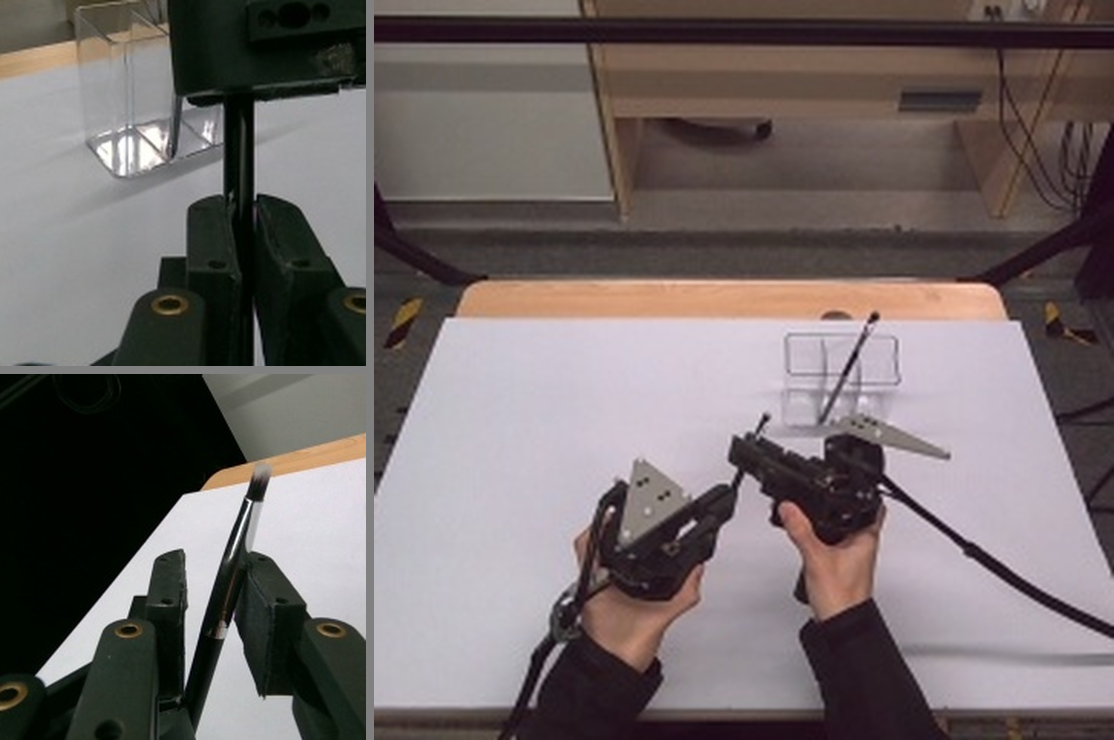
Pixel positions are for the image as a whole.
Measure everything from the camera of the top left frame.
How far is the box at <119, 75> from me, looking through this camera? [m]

0.272

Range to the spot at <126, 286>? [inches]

9.9

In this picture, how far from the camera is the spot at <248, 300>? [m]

0.090

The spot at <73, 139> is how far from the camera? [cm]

35.5

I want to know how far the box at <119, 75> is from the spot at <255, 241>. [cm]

20.5

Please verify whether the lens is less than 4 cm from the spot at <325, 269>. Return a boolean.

false

